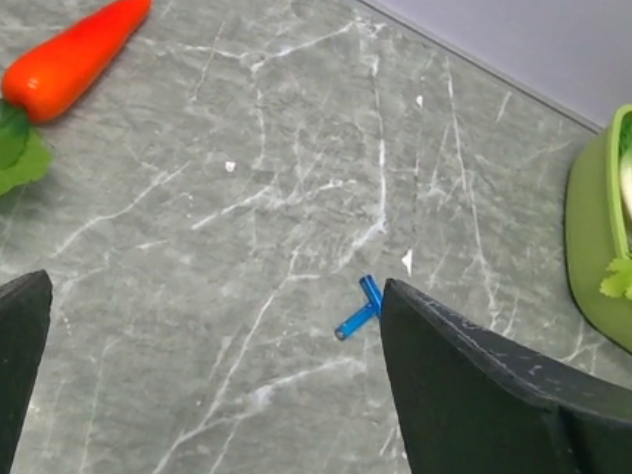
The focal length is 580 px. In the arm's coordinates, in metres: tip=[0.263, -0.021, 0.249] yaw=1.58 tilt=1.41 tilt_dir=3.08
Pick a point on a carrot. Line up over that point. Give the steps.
Carrot: at (52, 75)
Going straight down, the gripper lands at: (66, 429)
Error right in the image ≈ -0.051 m
Error up in the image ≈ 0.223 m
Image right, in the arm's axes = (cos(yaw), sin(yaw)) = (cos(1.58), sin(1.58)) = (-0.009, 1.000)
Image up, in the arm's axes = (-sin(yaw), cos(yaw)) = (-1.000, -0.009)
Move = error right · image right + error up · image up = -0.051 · (-0.009, 1.000) + 0.223 · (-1.000, -0.009) = (-0.223, -0.053) m
Goal = tip + move = (0.263, -0.021) + (-0.223, -0.053) = (0.040, -0.074) m
Length of the move = √((-0.223)² + (-0.053)²) = 0.229 m
Lined up to begin with (within 0.02 m)? 0.229 ≥ 0.02, so no
